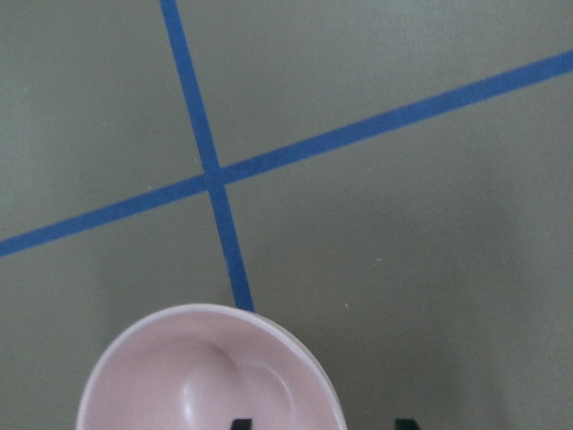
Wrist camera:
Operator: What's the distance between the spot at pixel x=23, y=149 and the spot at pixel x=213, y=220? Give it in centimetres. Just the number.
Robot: 14.0
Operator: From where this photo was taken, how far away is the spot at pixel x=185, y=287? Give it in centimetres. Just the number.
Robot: 23.3
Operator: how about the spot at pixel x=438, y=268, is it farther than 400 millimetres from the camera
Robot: No
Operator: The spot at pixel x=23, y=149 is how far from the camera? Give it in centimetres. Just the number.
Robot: 26.5
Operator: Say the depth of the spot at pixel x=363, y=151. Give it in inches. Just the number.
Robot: 8.5
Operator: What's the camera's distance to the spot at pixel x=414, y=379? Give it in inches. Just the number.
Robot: 8.0
